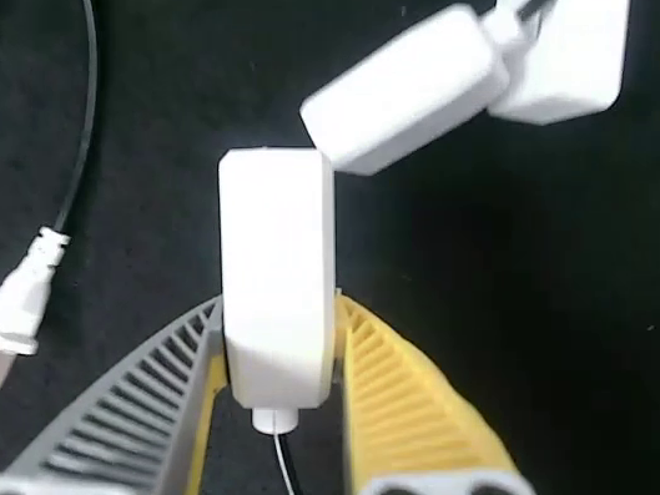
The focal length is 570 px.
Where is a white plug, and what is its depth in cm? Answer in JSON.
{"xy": [439, 71], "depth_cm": 13.8}
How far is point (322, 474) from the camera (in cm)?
17.8
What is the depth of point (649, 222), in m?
0.162
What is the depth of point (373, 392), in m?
0.100
